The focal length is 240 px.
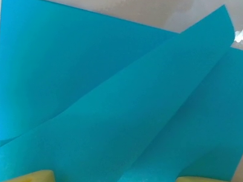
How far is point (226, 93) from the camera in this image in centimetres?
7.3

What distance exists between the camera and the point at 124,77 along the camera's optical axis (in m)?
0.078

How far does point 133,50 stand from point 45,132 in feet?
0.151

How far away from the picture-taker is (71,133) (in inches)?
3.44

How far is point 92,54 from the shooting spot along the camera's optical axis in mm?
78

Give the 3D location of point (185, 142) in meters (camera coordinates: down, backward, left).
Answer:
(0.017, -0.080, -0.021)

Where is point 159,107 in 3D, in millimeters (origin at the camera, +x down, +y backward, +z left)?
(5, -78, -13)

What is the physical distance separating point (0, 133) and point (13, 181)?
0.025 meters

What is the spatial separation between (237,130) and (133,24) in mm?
47

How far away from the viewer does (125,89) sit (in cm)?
7.9

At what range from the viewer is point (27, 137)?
0.092m

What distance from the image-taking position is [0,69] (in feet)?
0.286

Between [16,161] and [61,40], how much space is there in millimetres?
53

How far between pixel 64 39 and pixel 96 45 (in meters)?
0.011

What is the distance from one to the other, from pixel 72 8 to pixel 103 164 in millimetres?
56

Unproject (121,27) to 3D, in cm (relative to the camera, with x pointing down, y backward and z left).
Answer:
(-2.0, -7.4, 0.0)

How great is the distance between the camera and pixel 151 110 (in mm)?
79

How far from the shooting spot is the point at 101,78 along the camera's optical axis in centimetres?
8.0
